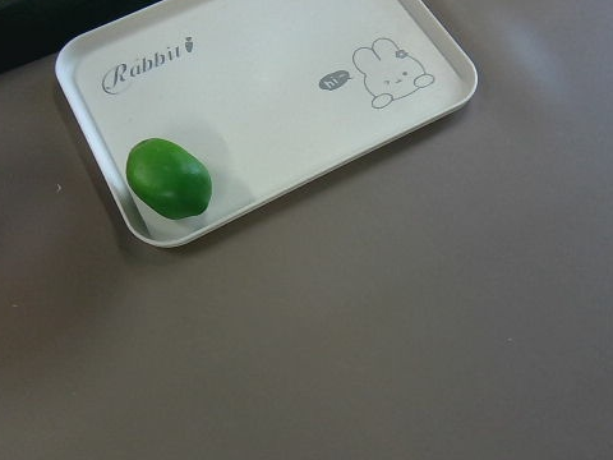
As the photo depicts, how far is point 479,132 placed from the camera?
479 mm

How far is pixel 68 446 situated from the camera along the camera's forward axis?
1.251ft

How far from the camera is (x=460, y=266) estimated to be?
43.1cm

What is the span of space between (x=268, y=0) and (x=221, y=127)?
5.45 inches

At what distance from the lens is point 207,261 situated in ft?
1.430

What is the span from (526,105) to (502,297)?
0.556 ft

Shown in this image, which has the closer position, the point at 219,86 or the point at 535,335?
the point at 535,335

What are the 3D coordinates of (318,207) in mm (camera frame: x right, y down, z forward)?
(9, -17, 453)

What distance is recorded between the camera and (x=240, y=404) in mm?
391

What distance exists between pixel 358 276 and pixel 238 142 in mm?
146

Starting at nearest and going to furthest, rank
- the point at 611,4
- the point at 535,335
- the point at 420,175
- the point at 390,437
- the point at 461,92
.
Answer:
the point at 390,437 → the point at 535,335 → the point at 420,175 → the point at 461,92 → the point at 611,4

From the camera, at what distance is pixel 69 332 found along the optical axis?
414 millimetres

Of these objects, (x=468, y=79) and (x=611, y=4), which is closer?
(x=468, y=79)

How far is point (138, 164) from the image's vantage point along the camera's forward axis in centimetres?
41.9

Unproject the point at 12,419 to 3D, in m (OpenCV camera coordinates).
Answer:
(-0.195, 0.126, 0.390)

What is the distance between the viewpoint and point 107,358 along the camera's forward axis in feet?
1.333

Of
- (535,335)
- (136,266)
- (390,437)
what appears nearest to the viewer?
(390,437)

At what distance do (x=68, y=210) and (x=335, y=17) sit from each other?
27.9 centimetres

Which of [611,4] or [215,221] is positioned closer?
[215,221]

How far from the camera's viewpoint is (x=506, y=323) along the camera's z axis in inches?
16.20

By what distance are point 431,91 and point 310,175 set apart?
0.129 meters

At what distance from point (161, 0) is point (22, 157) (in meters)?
0.189

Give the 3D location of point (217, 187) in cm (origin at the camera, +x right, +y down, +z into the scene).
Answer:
(-6.8, -3.3, 46.0)
